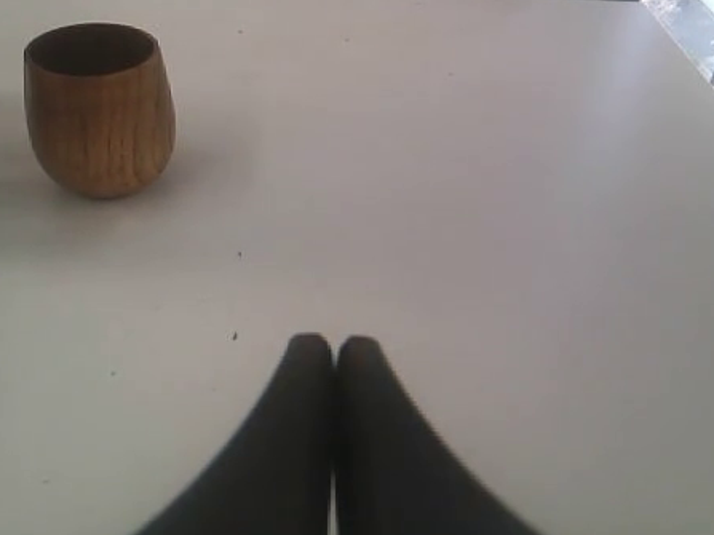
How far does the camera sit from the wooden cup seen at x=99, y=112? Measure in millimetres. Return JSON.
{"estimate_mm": 408}

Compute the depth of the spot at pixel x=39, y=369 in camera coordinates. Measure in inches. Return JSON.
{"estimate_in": 13.7}

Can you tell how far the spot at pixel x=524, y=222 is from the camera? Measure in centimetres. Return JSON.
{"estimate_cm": 46.2}

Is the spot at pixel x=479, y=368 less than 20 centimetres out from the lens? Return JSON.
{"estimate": false}

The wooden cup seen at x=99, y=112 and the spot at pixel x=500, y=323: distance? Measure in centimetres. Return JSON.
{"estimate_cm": 23.4}

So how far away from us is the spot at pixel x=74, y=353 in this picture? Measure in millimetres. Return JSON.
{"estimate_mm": 356}

